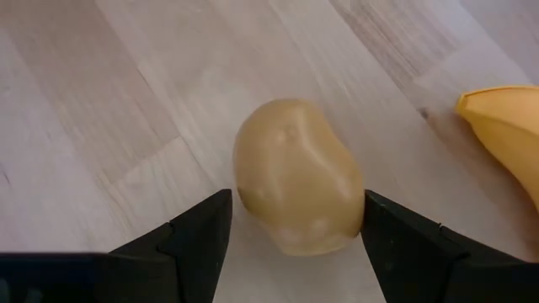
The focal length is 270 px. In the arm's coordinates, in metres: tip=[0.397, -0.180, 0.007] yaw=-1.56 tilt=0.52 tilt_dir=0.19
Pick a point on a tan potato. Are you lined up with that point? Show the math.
Tan potato: at (298, 175)
Where the gripper would land: (297, 201)
Error right in the image ≈ 0.001 m
Error up in the image ≈ 0.009 m
Image right, in the arm's axes = (cos(yaw), sin(yaw)) = (cos(-1.56), sin(-1.56)) = (0.011, -1.000)
Image up, in the arm's axes = (-sin(yaw), cos(yaw)) = (1.000, 0.011)
Move = error right · image right + error up · image up = 0.001 · (0.011, -1.000) + 0.009 · (1.000, 0.011) = (0.009, -0.001) m
Goal = tip + move = (0.397, -0.180) + (0.009, -0.001) = (0.406, -0.181) m
Distance to move = √(0.009² + (-0.001)²) = 0.009 m
Lined up (within 0.02 m)? 0.009 < 0.02, so yes
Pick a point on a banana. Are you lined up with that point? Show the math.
Banana: at (498, 109)
Where the gripper would land: (297, 201)
Error right in the image ≈ 0.074 m
Error up in the image ≈ 0.032 m
Image right, in the arm's axes = (cos(yaw), sin(yaw)) = (cos(-1.56), sin(-1.56)) = (0.011, -1.000)
Image up, in the arm's axes = (-sin(yaw), cos(yaw)) = (1.000, 0.011)
Move = error right · image right + error up · image up = 0.074 · (0.011, -1.000) + 0.032 · (1.000, 0.011) = (0.033, -0.074) m
Goal = tip + move = (0.397, -0.180) + (0.033, -0.074) = (0.430, -0.254) m
Distance to move = √(0.033² + (-0.074)²) = 0.081 m
Lined up (within 0.02 m)? 0.081 ≥ 0.02, so no
